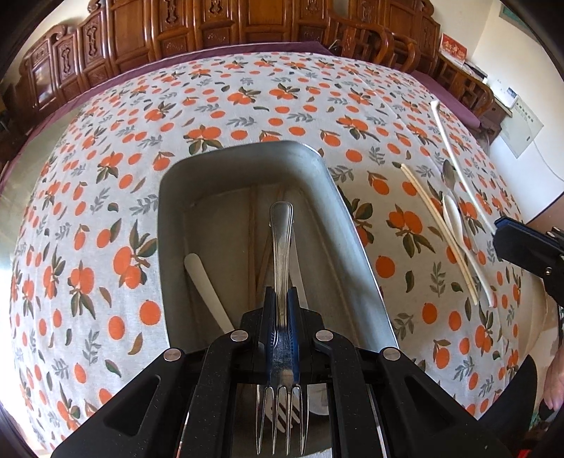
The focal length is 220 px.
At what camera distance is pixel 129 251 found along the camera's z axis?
16.7 centimetres

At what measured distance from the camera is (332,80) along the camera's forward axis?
1.104 feet

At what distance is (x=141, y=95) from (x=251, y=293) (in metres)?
0.439

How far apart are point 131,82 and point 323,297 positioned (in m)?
0.622

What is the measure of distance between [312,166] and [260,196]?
58 mm

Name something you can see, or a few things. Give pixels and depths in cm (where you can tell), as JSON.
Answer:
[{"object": "shiny steel fork", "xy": [280, 254]}, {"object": "rectangular grey metal tray", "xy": [176, 226], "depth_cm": 15.6}]

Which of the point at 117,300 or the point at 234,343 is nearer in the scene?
the point at 234,343

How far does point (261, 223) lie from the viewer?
18.7 cm

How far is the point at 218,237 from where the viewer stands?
0.585 ft

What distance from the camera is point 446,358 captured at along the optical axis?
0.143 metres

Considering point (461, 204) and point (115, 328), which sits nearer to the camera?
point (115, 328)

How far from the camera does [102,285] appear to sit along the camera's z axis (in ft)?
0.493

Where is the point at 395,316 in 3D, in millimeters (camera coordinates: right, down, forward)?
(98, 67, 161)

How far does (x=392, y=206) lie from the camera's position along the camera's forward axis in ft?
0.688

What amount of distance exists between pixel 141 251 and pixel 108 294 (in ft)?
0.181

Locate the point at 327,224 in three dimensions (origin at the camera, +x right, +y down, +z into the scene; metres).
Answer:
(0.037, -0.012, 0.173)

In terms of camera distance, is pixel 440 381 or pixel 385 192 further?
pixel 385 192

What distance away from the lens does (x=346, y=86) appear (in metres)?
0.329
